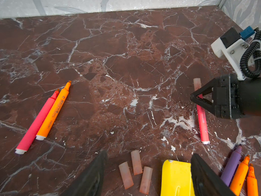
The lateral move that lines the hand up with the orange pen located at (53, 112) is 0.183 meters left.
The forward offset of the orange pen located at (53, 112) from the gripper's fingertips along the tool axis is 0.142 meters.
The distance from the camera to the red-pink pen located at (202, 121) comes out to 0.273 meters.
